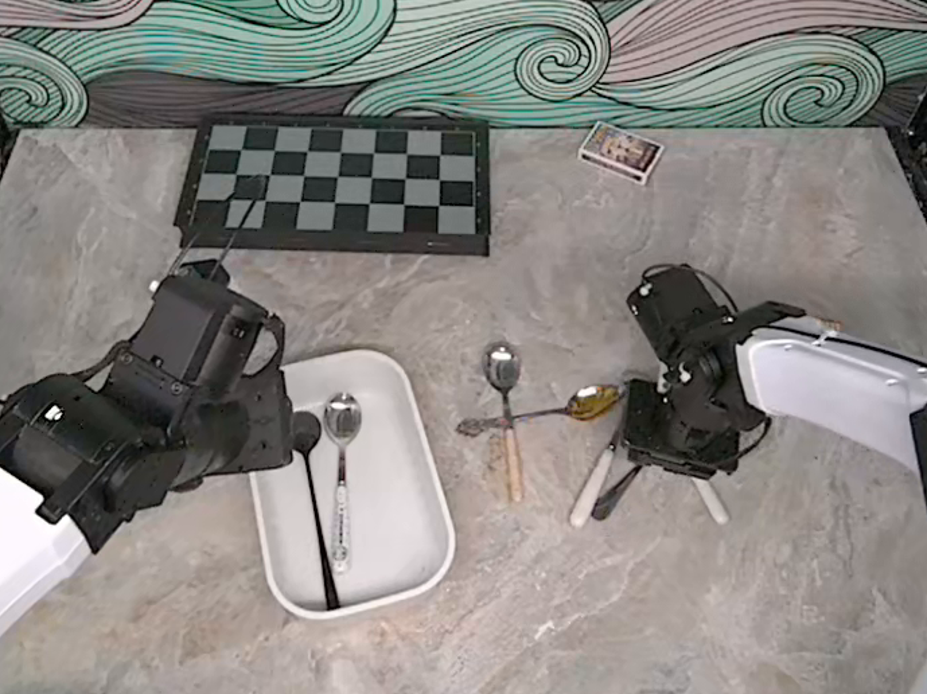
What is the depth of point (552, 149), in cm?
122.5
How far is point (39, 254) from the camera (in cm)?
112.3
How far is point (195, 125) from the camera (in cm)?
120.3
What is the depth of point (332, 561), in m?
0.878
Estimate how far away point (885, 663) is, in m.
0.832
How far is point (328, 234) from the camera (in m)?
1.108
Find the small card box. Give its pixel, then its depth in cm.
(633, 156), 119.9 cm
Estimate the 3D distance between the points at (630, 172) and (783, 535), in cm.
45.8
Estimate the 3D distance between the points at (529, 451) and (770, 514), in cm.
23.1
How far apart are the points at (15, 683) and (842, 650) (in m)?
0.703
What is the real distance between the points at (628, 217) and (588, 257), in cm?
8.2
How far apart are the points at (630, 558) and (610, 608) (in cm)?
5.0
